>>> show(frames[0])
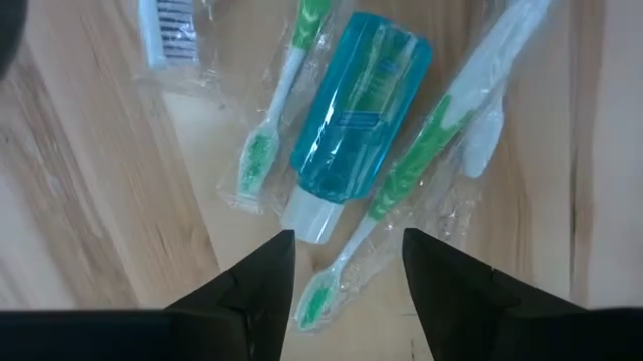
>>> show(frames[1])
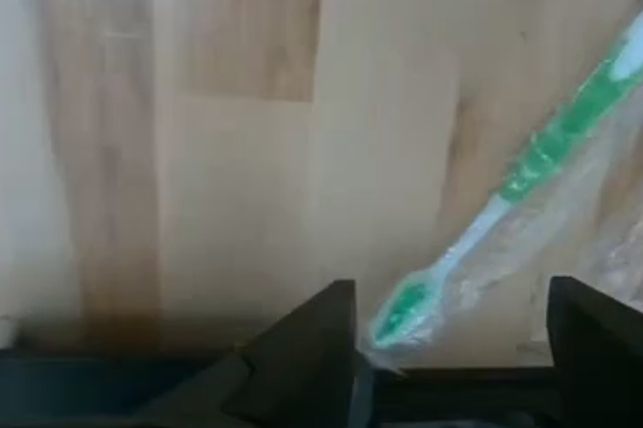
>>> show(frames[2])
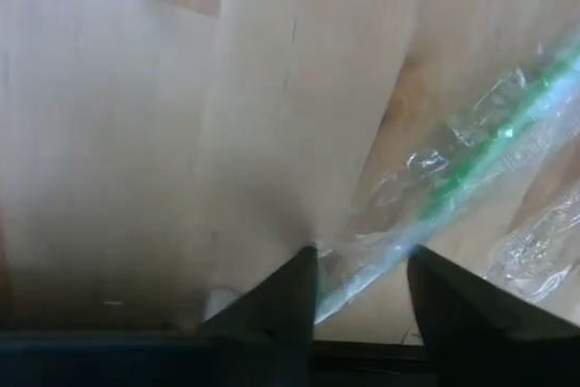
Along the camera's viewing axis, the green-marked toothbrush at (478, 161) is 108 millimetres out.
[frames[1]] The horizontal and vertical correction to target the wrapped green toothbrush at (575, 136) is 45 millimetres right and 10 millimetres up.
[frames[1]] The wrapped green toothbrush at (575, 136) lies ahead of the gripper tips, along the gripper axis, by 89 millimetres.
